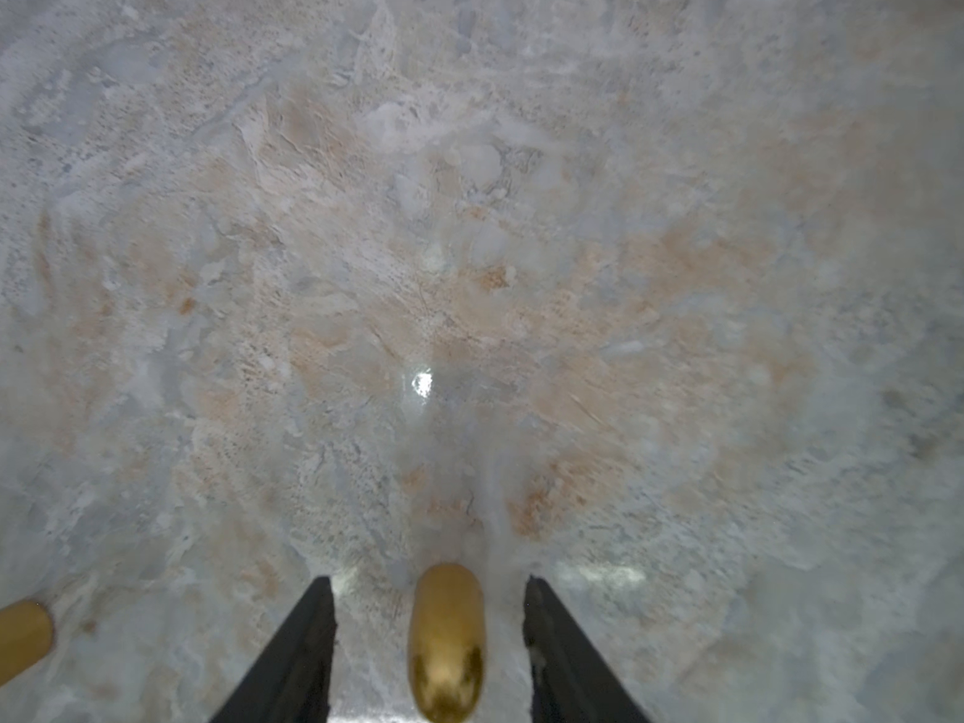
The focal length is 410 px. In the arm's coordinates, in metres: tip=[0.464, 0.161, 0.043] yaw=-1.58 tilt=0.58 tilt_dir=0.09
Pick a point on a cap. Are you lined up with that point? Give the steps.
Cap: at (447, 647)
Where the gripper would land: (437, 599)
Offset right in the image ≈ 0.002 m
Offset up in the image ≈ -0.005 m
Image right, in the arm's axes = (cos(yaw), sin(yaw)) = (cos(-1.58), sin(-1.58)) = (-0.009, -1.000)
Image up, in the arm's axes = (-sin(yaw), cos(yaw)) = (1.000, -0.009)
Move = offset right × image right + offset up × image up = 0.002 × (-0.009, -1.000) + (-0.005) × (1.000, -0.009) = (-0.005, -0.002) m
New position = tip + move = (0.464, 0.161) + (-0.005, -0.002) = (0.459, 0.159) m
Distance to move = √((-0.005)² + (-0.002)²) = 0.005 m
Lined up (within 0.02 m)? 0.005 < 0.02, so yes
